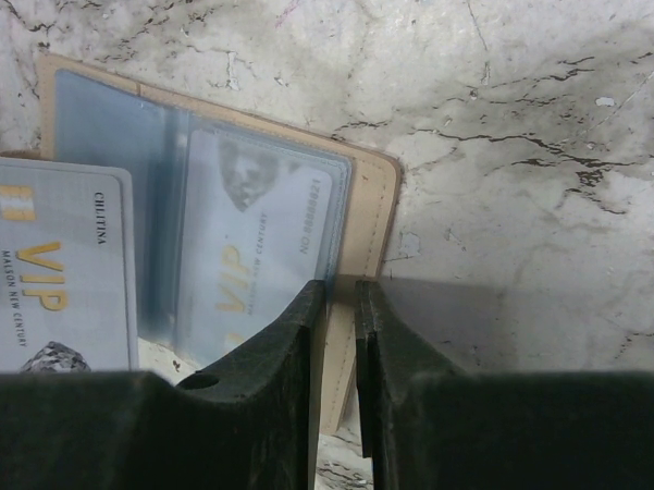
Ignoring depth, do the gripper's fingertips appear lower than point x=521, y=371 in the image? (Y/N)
N

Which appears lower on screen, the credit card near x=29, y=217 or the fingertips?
the fingertips

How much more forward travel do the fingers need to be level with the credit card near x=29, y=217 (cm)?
1.0 cm

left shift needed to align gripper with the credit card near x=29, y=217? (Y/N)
Y

